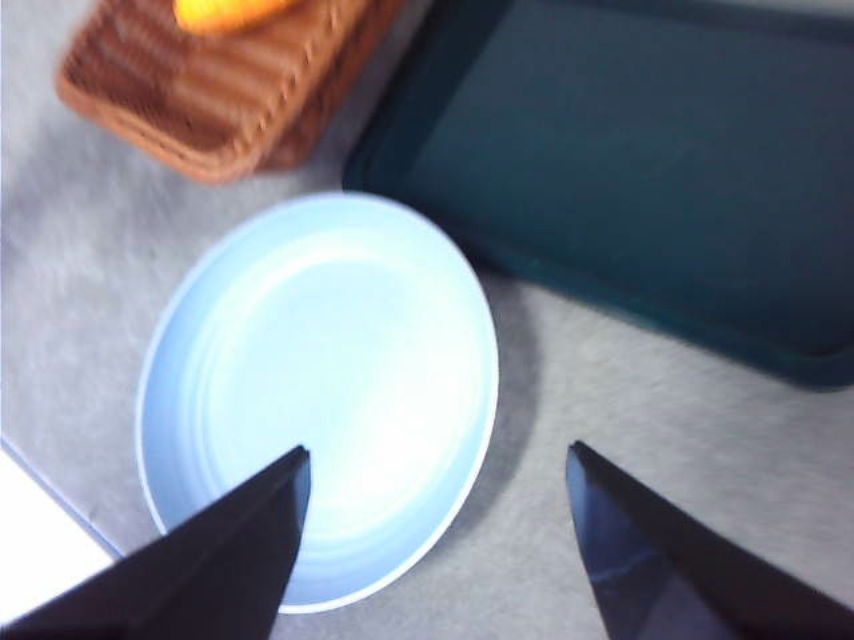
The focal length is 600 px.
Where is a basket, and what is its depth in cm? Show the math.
Location: (220, 80)
Opposite edges: (58, 91), (347, 91)
Size in pixels = 347 - 58 = 289 px
Physical size ≈ 17.4 cm
Depth = focal length · physical size / size in pixels = 600 · 17.4 / 289 = 36.1 cm
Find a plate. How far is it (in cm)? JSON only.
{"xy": [322, 392], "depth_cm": 31.0}
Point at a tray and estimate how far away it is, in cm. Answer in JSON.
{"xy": [641, 160], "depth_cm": 27.9}
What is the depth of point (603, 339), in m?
0.27
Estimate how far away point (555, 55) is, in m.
0.31
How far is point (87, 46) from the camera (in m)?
0.37
